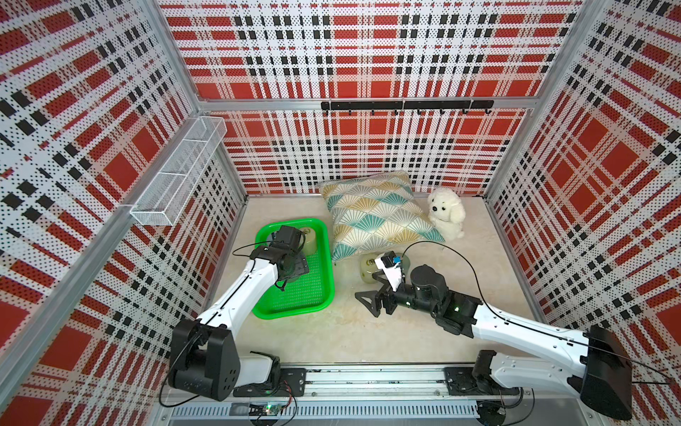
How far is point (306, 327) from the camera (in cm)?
86.3
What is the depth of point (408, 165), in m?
1.181
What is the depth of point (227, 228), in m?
1.166
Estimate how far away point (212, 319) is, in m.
0.438
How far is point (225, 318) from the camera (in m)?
0.443
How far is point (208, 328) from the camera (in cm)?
43.6
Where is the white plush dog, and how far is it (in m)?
(446, 210), 0.937 m
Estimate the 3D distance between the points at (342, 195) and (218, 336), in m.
0.696
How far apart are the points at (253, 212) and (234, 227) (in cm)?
10.7
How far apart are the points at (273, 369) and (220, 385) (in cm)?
27.7
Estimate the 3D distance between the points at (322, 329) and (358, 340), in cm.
12.1
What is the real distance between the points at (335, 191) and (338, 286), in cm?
38.2
